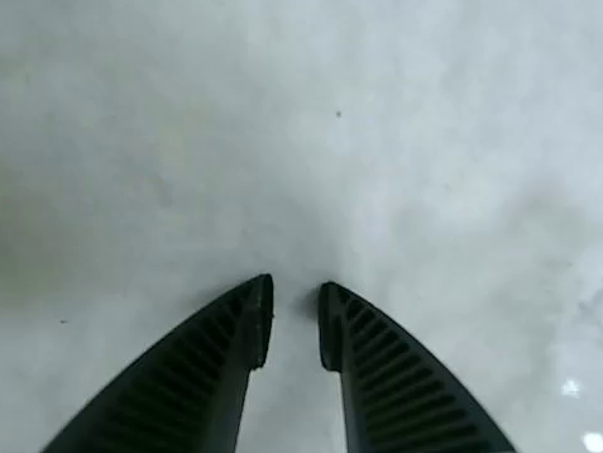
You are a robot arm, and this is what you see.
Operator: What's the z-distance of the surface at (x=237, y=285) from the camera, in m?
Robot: The depth is 0.130 meters.
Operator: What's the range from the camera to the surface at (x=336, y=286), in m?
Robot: Estimated at 0.127 meters.
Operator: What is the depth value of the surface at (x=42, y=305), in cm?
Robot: It's 13.2 centimeters away.
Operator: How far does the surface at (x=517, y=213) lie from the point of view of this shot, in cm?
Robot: Estimated at 12.5 centimeters.
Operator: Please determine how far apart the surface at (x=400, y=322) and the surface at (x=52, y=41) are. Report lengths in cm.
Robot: Roughly 9.5 centimeters in a straight line.
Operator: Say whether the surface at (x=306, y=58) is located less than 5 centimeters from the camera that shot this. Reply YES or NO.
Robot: NO
